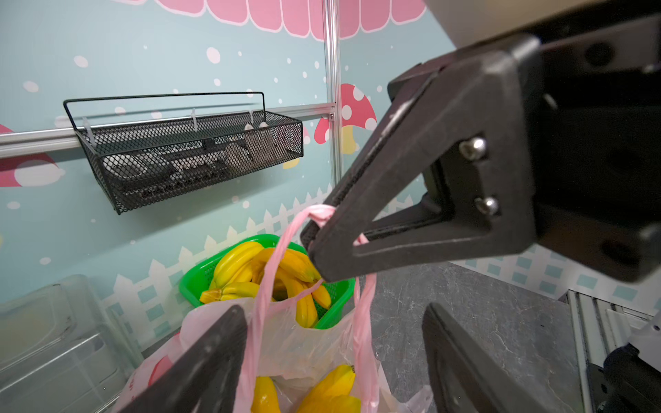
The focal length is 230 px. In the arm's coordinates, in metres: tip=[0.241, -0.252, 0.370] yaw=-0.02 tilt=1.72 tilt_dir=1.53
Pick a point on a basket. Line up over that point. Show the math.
Basket: pixel (155, 159)
Going straight down, the gripper lands at: (333, 330)
Gap right in the picture ≈ -0.259 m
Gap up in the picture ≈ 0.267 m
Picture right, in the arm's axes = (cos(yaw), sin(yaw)) = (cos(-0.02), sin(-0.02)) = (1.000, -0.020)
Picture up, in the arm's axes = (-sin(yaw), cos(yaw)) = (0.020, 1.000)
Move = gap right · picture right + gap up · picture up = -0.259 · (1.000, -0.020) + 0.267 · (0.020, 1.000) = (-0.254, 0.272) m
Target = tip + move = (0.241, -0.252) + (-0.254, 0.272) = (-0.013, 0.020) m
Distance to move = √((-0.254)² + 0.272²) = 0.372 m
Lined up before moving (within 0.02 m)? 0.372 ≥ 0.02, so no
